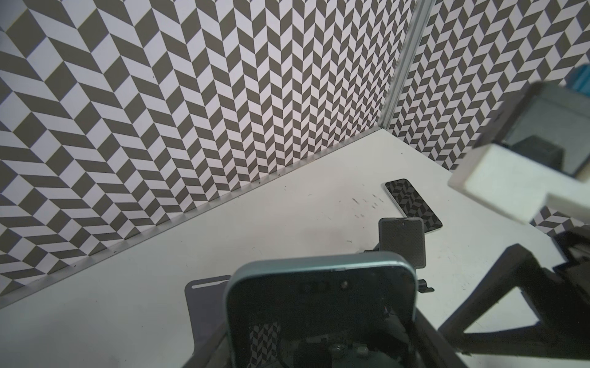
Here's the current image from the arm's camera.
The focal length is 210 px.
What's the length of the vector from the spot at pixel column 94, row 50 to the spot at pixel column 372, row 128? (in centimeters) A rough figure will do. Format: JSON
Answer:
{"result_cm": 68}
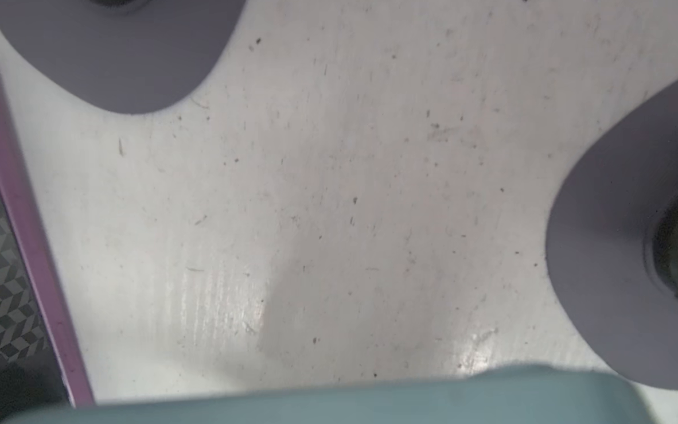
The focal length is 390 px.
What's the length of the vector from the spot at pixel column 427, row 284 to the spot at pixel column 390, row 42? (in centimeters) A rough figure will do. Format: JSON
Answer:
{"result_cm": 7}
